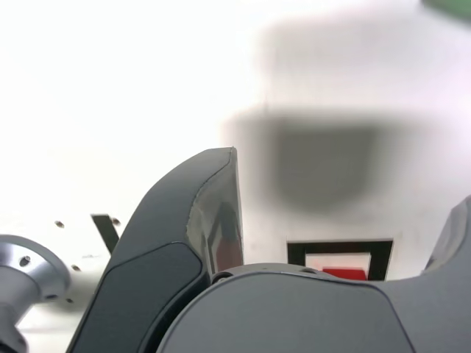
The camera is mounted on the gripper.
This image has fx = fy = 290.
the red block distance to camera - 28.8 cm
